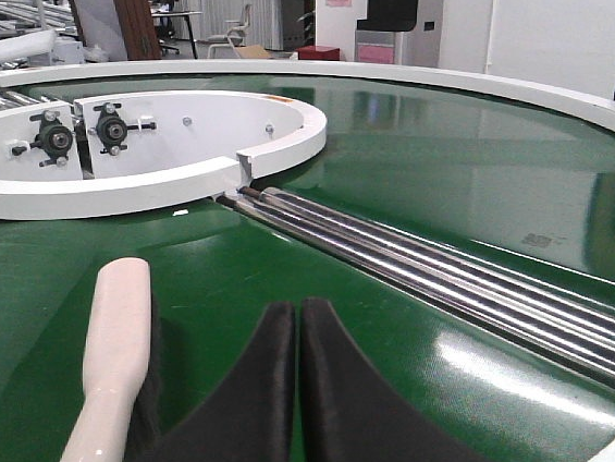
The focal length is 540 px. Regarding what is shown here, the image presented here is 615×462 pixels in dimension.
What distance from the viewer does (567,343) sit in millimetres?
418

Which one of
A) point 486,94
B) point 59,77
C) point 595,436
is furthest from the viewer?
point 59,77

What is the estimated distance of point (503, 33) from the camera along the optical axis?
3320 mm

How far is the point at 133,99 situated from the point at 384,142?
53.8cm

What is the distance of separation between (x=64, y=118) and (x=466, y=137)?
74.4cm

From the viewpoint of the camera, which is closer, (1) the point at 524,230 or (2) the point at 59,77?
(1) the point at 524,230

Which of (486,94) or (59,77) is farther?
(59,77)

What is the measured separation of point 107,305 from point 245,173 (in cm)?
37.6

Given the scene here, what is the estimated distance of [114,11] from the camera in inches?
75.74

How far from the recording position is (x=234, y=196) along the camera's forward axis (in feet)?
2.253

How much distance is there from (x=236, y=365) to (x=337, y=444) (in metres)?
0.030

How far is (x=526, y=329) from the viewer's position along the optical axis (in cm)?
43.4

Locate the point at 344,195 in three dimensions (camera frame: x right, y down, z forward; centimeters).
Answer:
(4.8, -4.6, 69.6)

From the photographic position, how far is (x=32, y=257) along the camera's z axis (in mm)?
533

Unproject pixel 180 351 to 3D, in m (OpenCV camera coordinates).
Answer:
(-0.094, 0.089, 0.402)

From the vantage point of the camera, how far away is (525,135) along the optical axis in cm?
94.2

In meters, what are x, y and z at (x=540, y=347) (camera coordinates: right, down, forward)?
(0.175, 0.087, 0.417)

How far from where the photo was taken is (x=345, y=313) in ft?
1.456

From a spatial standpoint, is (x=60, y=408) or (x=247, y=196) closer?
(x=60, y=408)

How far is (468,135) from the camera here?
0.949 m

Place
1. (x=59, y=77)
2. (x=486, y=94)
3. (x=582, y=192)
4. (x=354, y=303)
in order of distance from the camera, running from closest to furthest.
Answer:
(x=354, y=303), (x=582, y=192), (x=486, y=94), (x=59, y=77)

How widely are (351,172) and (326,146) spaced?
14.0 centimetres

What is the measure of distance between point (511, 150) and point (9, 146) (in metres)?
0.848
